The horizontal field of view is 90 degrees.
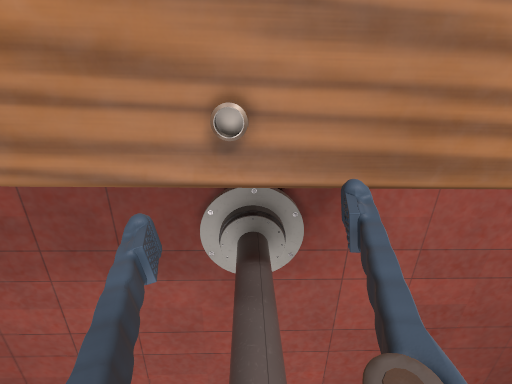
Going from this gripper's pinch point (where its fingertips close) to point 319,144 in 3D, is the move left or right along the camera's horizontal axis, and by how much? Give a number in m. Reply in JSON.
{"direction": "right", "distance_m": 0.089}

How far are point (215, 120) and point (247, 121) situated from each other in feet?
0.142

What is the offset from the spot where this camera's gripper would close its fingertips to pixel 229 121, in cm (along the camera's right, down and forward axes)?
(-2.8, -10.5, 14.3)

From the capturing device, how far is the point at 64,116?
0.314 m

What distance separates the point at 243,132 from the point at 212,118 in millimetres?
39

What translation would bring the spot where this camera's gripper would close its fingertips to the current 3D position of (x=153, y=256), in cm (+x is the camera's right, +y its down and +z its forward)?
(-5.6, 2.2, -2.3)

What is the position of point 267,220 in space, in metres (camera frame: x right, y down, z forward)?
(0.054, 0.133, 1.189)

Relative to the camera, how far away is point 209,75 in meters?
0.302

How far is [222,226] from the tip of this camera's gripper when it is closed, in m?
1.088

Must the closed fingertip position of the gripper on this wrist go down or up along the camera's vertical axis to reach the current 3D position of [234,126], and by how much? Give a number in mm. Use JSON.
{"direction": "up", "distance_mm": 99}

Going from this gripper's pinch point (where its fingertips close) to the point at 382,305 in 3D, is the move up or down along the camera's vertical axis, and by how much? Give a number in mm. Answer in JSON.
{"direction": "down", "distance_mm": 20}

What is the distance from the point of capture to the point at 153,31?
0.283 m

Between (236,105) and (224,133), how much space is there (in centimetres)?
4.3

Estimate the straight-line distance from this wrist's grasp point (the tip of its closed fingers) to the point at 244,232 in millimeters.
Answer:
1050

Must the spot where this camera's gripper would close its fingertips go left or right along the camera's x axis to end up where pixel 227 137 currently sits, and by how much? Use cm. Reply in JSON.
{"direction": "left", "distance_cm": 2.9}

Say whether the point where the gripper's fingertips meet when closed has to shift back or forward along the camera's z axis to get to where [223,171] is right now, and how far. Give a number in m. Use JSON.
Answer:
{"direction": "forward", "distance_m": 0.172}

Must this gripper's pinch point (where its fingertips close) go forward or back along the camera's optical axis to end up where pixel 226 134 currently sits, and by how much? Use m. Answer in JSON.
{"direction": "forward", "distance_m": 0.149}

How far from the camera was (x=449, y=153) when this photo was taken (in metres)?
0.349

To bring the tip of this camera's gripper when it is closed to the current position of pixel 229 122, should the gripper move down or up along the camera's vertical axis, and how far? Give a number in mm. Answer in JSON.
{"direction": "up", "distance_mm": 104}

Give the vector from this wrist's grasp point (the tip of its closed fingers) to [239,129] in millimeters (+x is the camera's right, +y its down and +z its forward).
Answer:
(-16, -96, 147)
